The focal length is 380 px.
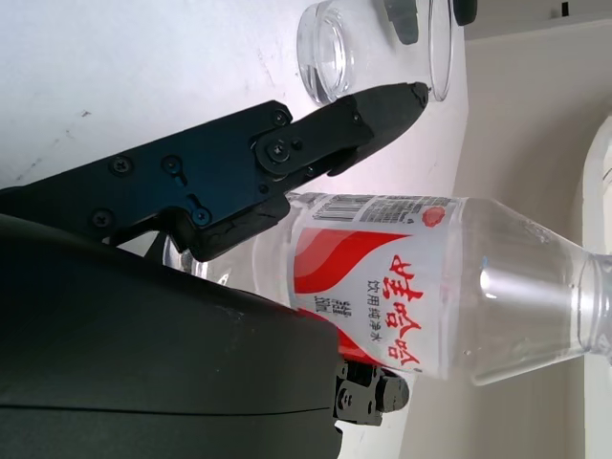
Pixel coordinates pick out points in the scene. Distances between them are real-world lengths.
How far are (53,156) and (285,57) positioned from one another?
0.146 meters

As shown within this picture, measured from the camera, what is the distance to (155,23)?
0.143 metres

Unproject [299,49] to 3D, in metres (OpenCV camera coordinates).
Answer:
(-0.009, -0.112, 0.232)

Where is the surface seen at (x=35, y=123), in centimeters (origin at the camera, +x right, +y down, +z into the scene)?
(-8.3, -3.2, 11.2)

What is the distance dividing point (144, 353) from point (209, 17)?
0.528 feet

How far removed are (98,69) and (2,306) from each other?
0.110 meters

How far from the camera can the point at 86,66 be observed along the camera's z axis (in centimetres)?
12.2

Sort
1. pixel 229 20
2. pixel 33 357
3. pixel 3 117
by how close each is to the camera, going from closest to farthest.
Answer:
1. pixel 33 357
2. pixel 3 117
3. pixel 229 20

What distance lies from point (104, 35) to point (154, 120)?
0.032m

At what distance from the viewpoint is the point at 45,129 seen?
11.4 centimetres

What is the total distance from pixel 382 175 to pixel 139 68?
29.4 centimetres

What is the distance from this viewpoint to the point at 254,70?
198 mm

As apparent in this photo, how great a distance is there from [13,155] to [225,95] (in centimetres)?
9.5

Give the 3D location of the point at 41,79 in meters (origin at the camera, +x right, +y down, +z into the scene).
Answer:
(-0.082, -0.045, 0.112)

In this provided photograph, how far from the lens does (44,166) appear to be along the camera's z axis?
0.115m

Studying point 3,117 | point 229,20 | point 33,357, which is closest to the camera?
point 33,357

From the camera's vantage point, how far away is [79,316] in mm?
49

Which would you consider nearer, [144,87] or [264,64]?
[144,87]

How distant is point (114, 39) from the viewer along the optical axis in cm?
12.9

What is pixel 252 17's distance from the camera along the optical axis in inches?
7.57

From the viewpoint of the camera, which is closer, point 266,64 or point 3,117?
point 3,117

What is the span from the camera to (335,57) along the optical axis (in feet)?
0.840
